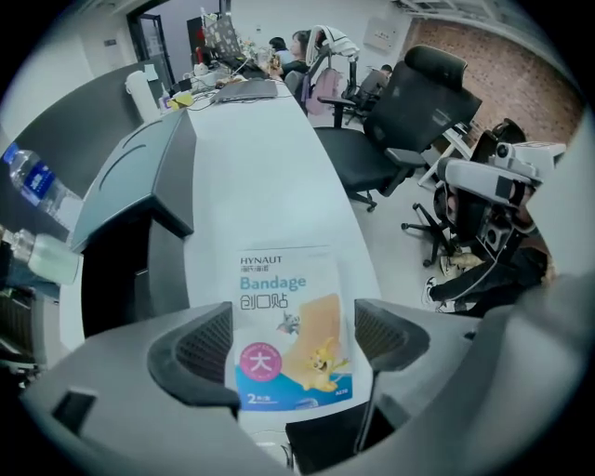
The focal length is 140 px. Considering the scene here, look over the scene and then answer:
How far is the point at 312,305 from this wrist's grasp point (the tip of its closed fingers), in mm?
9

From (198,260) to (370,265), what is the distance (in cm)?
18.1

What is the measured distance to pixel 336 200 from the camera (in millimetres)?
172

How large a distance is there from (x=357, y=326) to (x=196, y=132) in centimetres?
41.6

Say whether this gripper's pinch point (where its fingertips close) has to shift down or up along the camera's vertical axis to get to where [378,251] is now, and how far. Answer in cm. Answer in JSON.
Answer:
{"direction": "down", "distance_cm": 6.8}

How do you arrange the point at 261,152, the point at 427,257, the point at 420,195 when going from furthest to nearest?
the point at 420,195 → the point at 427,257 → the point at 261,152

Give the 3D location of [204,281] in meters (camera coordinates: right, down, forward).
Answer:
(-0.089, 0.043, 0.117)

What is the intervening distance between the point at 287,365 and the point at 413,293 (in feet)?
4.380

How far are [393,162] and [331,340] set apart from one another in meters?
0.548

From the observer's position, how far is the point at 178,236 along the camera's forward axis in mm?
120

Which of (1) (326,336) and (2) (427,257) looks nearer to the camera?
(1) (326,336)

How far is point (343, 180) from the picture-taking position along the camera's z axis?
562 mm

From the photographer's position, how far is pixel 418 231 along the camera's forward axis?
45.84 inches

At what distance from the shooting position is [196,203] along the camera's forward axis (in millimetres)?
151

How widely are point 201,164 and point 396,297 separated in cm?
132.0

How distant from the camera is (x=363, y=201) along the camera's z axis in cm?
113.4

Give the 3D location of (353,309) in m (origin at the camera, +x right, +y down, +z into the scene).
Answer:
(0.054, 0.070, 0.121)

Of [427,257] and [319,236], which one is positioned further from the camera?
[427,257]

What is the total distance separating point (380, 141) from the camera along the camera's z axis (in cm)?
68.6

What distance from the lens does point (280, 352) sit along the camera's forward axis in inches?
3.33

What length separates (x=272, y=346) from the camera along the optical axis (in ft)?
0.283

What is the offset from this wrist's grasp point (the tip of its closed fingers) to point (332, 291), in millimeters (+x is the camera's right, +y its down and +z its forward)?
(23, -4, 10)

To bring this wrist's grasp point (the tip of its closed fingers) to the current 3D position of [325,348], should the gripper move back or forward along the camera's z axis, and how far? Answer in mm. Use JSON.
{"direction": "back", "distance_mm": 22}

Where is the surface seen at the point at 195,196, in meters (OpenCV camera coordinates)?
(-0.132, -0.052, 0.154)

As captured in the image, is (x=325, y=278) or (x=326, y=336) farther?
(x=325, y=278)

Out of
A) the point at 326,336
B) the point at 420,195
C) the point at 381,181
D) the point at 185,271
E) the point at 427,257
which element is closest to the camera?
the point at 326,336

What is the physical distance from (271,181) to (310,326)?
0.550 ft
